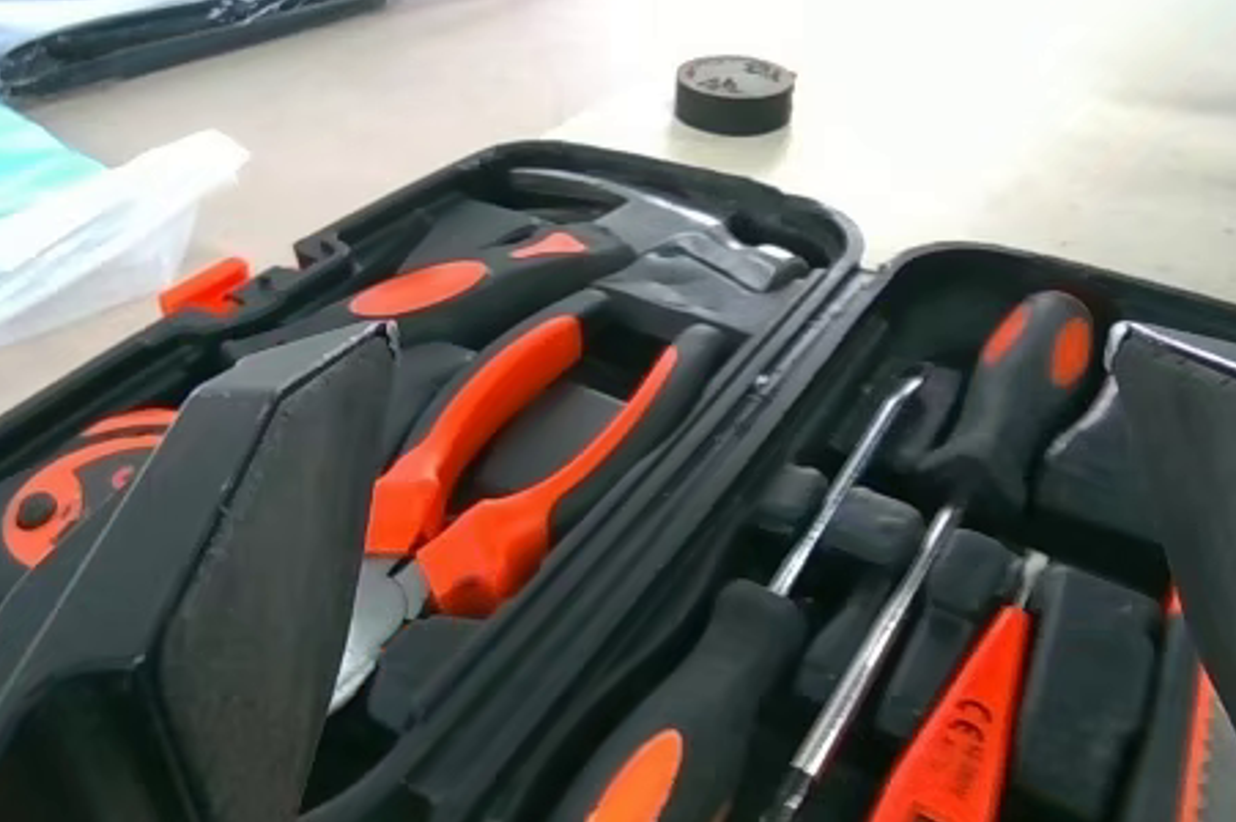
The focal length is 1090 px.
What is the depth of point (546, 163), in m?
0.374
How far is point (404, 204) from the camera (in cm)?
33.3
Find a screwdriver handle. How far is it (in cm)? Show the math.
Position in the image: (1029, 390)
Edges: (973, 377), (1066, 425)
Apparent span = √((1066 − 973)² + (425 − 377)²) = 105 px
Physical span ≈ 2.4 cm
Distance = focal length × physical span ÷ apparent span = 1090 × 2.4 ÷ 105 = 24.9 cm
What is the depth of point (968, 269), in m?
0.315
